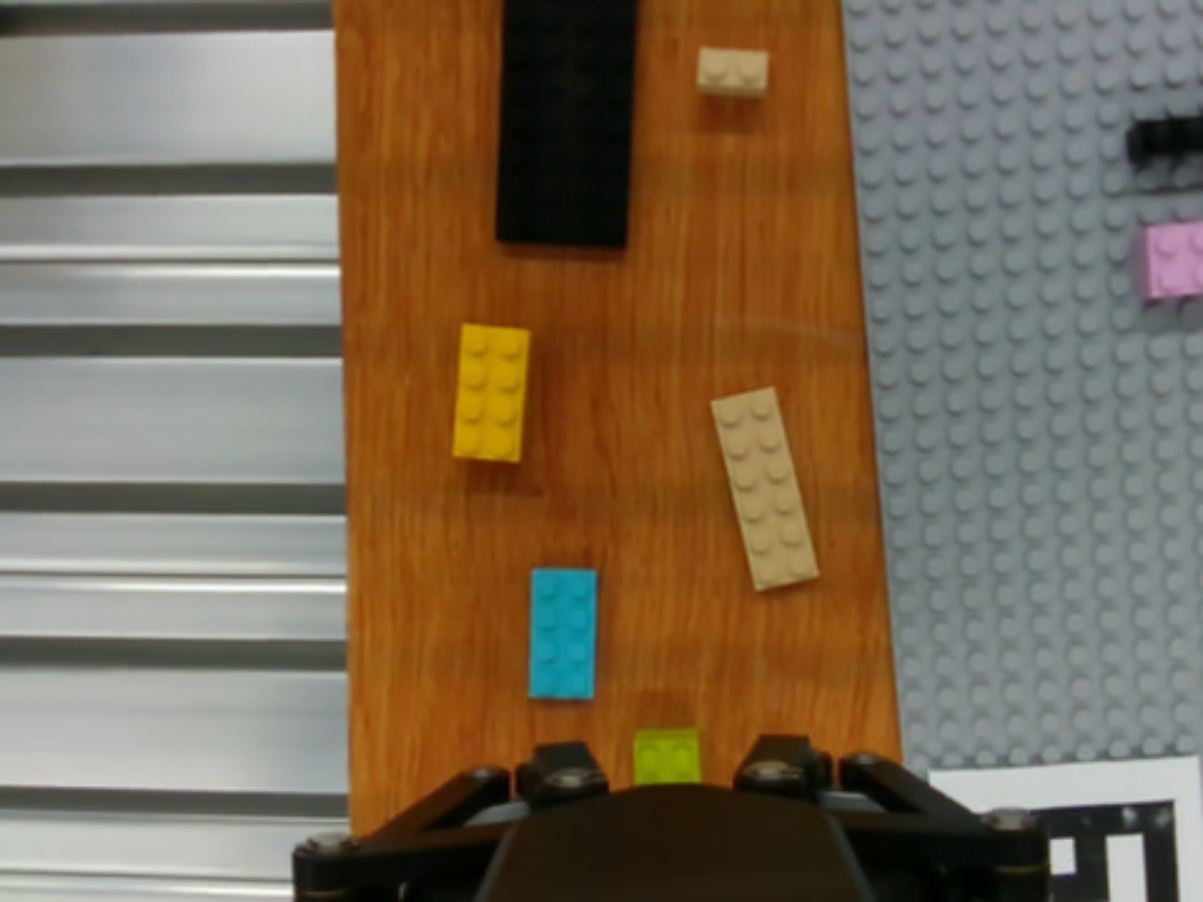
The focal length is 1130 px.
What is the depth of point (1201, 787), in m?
0.280
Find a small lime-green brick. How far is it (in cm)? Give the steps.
Pixel: (665, 747)
Edge pixels: (635, 756), (697, 756)
Apparent size = 697 - 635 = 62 px
True size ≈ 1.5 cm
Depth = focal length × true size / apparent size = 1130 × 1.5 / 62 = 27.3 cm
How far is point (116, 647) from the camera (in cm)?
29.4
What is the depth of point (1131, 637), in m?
0.278
